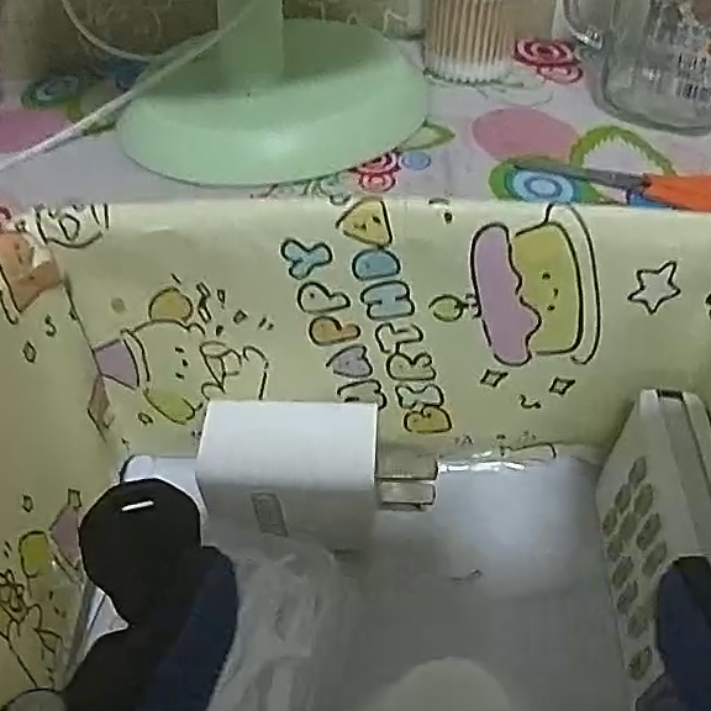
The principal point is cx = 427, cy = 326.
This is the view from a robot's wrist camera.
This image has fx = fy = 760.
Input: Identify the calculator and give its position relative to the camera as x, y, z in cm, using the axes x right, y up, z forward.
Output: (5.3, -3.6, 17.5)
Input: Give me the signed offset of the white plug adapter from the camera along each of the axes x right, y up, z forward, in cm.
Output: (-3.4, -2.8, 18.1)
